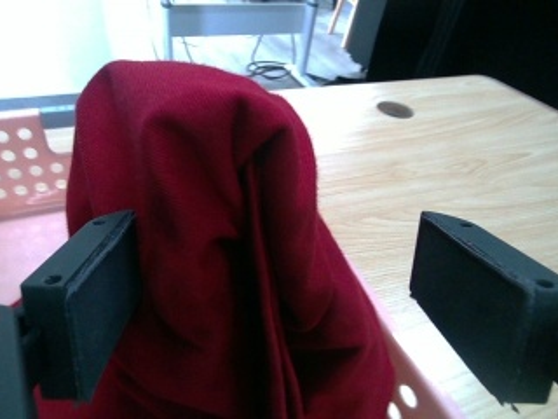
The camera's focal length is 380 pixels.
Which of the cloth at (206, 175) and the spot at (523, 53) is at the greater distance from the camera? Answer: spot at (523, 53)
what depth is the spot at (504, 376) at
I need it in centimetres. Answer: 7.3
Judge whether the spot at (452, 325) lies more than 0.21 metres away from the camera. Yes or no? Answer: no
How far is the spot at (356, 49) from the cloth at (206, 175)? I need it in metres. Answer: 2.480
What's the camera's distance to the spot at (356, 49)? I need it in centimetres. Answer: 230.9
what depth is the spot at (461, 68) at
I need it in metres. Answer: 1.592
